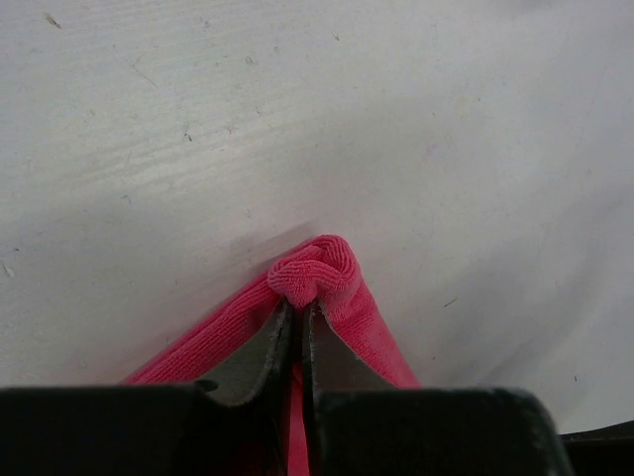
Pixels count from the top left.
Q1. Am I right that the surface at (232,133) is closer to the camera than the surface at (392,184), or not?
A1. Yes

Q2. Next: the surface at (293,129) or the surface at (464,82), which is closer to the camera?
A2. It's the surface at (293,129).

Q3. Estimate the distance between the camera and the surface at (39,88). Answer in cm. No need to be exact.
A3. Approximately 12 cm.

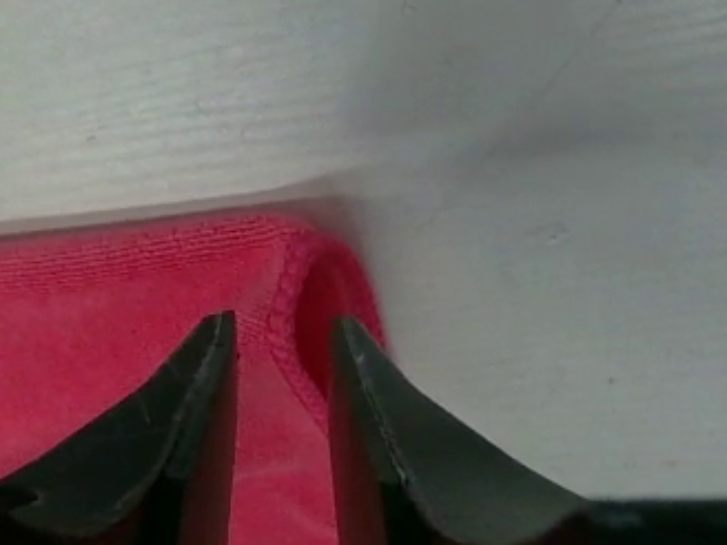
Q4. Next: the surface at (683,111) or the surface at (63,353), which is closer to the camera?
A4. It's the surface at (683,111).

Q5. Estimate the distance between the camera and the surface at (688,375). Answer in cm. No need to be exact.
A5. Approximately 19 cm.

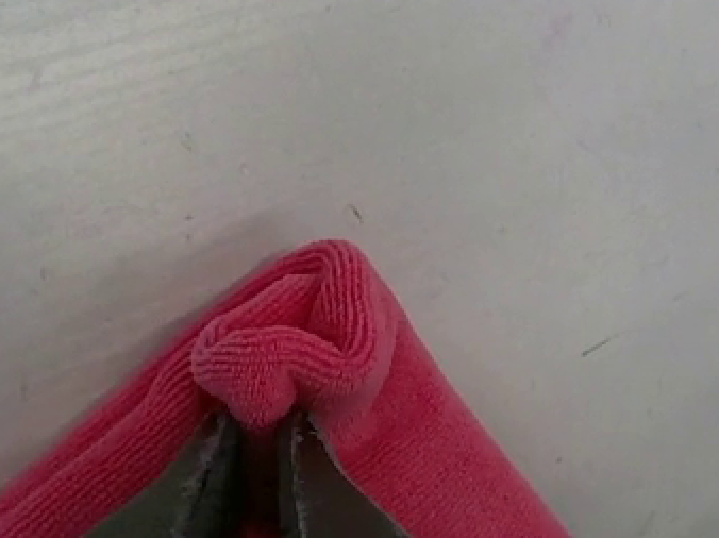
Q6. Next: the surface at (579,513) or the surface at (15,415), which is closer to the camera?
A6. It's the surface at (15,415).

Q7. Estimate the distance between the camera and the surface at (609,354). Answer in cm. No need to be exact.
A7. Approximately 23 cm.

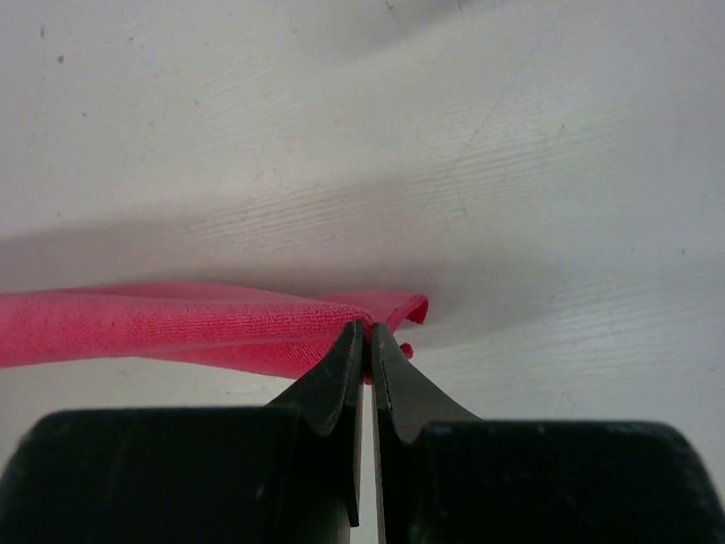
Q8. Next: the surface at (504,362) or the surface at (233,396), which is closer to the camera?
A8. It's the surface at (504,362).

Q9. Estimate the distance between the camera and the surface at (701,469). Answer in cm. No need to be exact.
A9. Approximately 3 cm.

